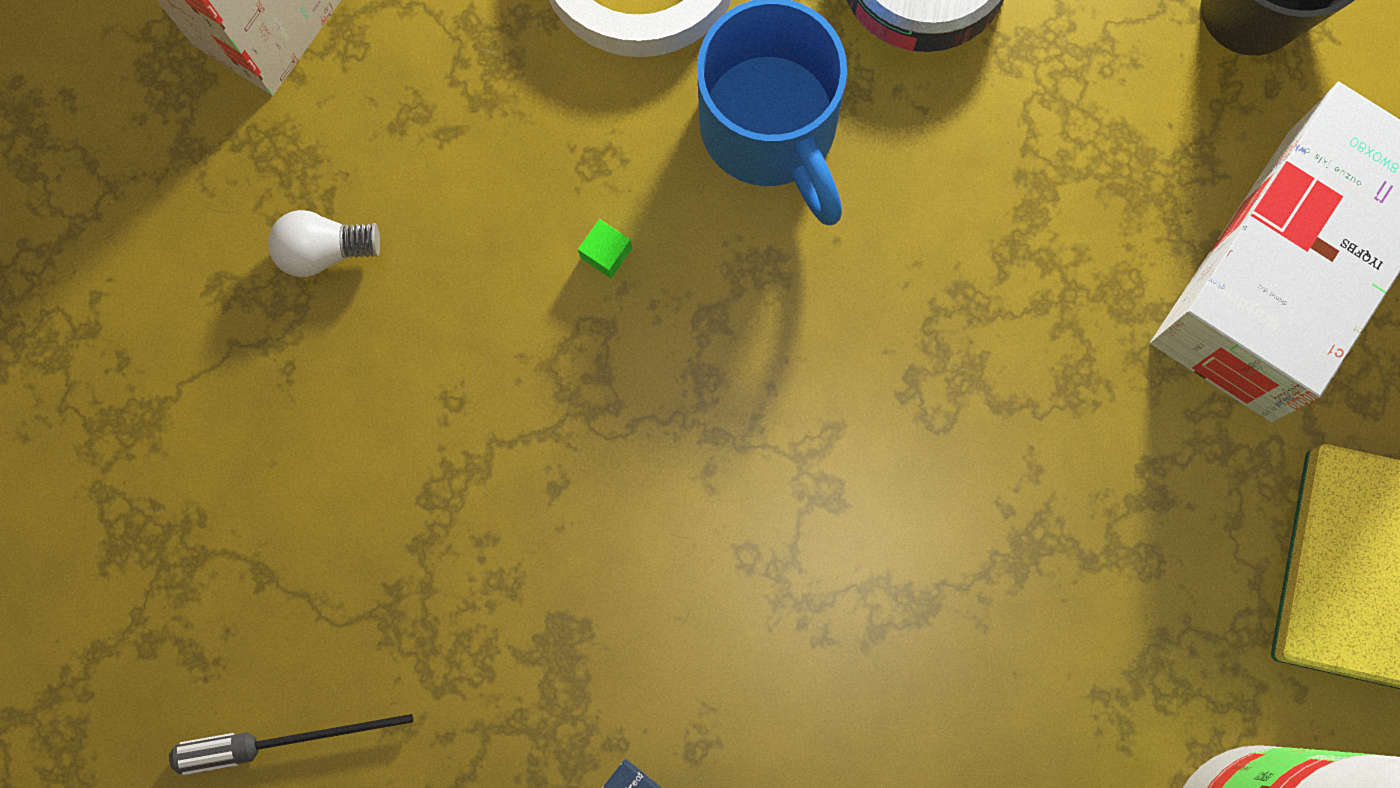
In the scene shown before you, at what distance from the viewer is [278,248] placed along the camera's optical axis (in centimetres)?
88.7

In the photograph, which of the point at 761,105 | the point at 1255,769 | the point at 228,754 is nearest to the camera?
the point at 1255,769

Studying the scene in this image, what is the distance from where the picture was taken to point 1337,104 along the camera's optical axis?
33.23 inches

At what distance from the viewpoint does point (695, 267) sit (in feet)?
2.995

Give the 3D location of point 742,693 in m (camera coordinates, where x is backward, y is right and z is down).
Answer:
(-0.878, 0.020, 0.143)

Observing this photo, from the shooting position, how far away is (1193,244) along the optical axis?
35.90 inches

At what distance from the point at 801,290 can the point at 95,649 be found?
384 millimetres

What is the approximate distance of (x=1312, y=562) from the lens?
86.1 centimetres

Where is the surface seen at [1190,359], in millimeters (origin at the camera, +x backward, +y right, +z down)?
(-886, 236, -17)

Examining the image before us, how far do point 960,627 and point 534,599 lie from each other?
0.673 feet

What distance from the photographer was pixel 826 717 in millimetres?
876

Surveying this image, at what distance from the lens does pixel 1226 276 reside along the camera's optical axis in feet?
2.728

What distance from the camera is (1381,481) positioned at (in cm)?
86.7

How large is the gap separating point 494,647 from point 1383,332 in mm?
460

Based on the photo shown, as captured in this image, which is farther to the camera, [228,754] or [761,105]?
[761,105]

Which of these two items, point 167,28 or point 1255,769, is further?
point 167,28

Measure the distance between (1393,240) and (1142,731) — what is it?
255 millimetres
